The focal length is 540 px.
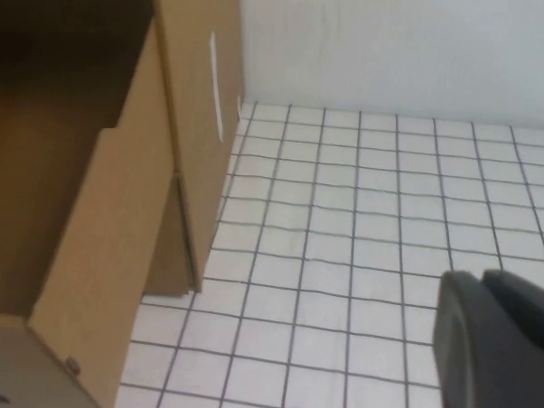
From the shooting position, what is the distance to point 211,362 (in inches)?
17.80

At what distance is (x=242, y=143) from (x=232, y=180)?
2.92 inches

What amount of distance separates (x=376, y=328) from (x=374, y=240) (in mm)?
107

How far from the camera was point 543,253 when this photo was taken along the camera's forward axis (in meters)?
0.545

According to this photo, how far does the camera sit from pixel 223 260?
535mm

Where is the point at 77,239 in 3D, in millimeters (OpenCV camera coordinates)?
(-85, 16, 240)

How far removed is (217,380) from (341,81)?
0.423m

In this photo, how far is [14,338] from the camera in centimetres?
21.2

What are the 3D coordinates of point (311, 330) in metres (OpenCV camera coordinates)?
(0.034, 0.111, 0.475)

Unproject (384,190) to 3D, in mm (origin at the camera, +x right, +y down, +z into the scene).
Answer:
(126, -16, 615)

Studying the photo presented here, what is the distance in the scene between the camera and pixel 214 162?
0.543 m

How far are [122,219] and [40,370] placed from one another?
8.9 cm

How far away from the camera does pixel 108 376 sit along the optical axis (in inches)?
11.51

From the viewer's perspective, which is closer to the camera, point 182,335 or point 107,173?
point 107,173

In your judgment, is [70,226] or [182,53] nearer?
[70,226]

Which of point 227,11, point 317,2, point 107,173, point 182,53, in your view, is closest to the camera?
point 107,173

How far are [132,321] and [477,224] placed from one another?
39.1cm

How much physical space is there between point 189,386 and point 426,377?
190 millimetres

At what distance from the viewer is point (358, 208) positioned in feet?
1.936

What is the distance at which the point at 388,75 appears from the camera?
2.261 feet

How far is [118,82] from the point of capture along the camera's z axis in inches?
18.37

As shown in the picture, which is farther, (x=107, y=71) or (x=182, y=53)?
(x=107, y=71)

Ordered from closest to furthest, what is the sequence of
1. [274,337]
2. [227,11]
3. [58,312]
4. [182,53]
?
[58,312]
[182,53]
[274,337]
[227,11]
